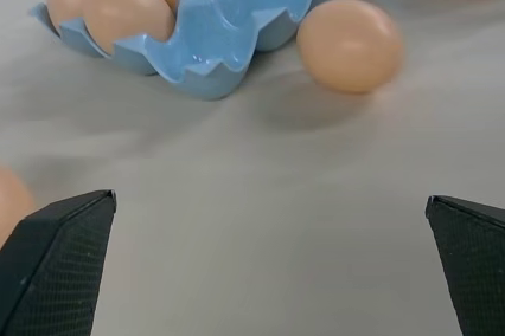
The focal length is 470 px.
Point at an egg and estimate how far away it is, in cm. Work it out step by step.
Pixel: (125, 8)
Edges: (84, 22), (164, 2)
Apparent size = sqrt((164 - 84)^2 + (22 - 2)^2) = 82 px
True size: about 4.0 cm
Distance from the camera = focal length * true size / apparent size = 470 * 4.0 / 82 = 22.9 cm
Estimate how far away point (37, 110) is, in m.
0.256
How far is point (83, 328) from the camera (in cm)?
8.3
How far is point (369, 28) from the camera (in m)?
0.198
